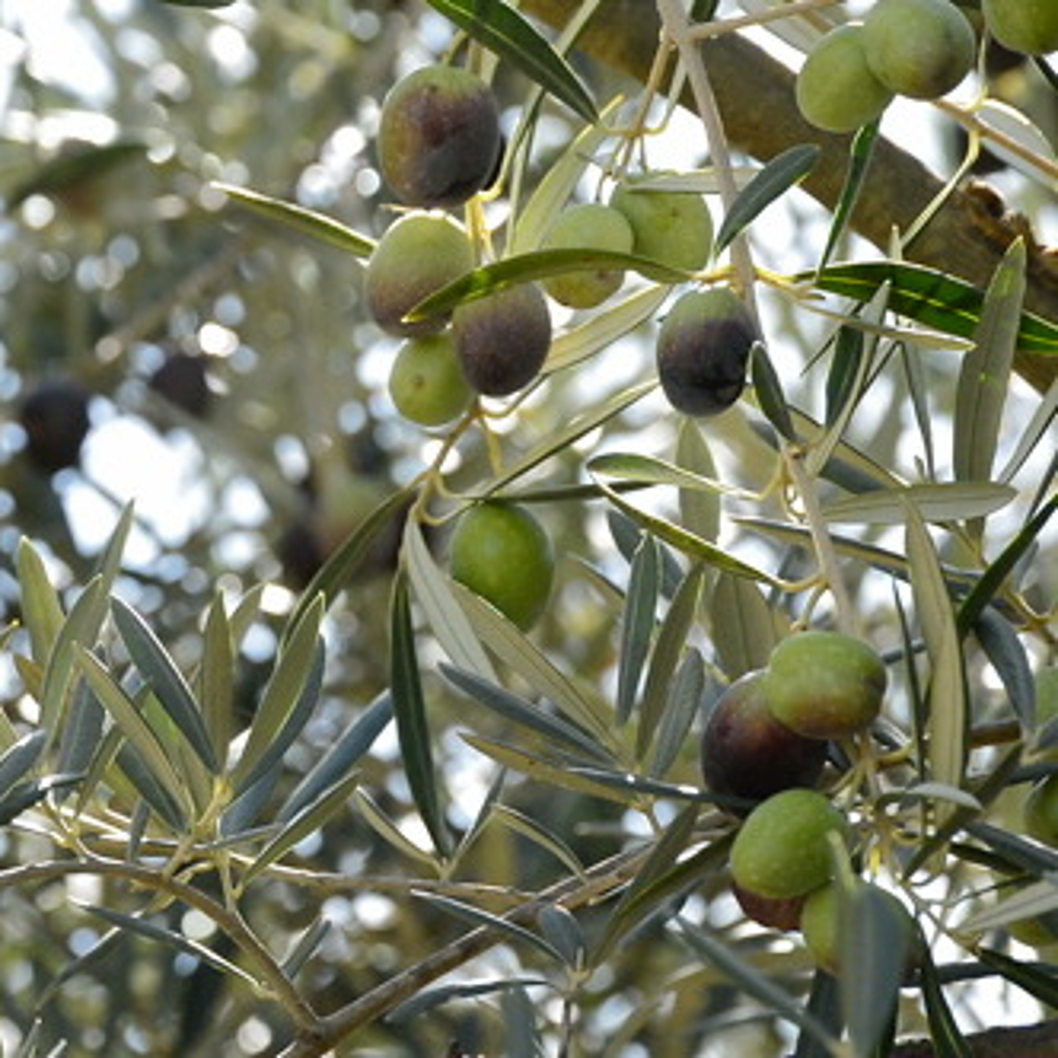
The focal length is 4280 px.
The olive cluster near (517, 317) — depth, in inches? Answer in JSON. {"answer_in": 25.2}
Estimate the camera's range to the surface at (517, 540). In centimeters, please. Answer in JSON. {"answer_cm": 69.0}
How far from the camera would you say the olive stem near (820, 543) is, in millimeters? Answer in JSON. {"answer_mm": 604}
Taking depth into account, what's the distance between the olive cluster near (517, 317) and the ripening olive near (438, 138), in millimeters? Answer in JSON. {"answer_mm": 34}
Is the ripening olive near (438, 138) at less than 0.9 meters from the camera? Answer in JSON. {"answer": true}
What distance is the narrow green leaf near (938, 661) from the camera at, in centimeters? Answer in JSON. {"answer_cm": 60.3}
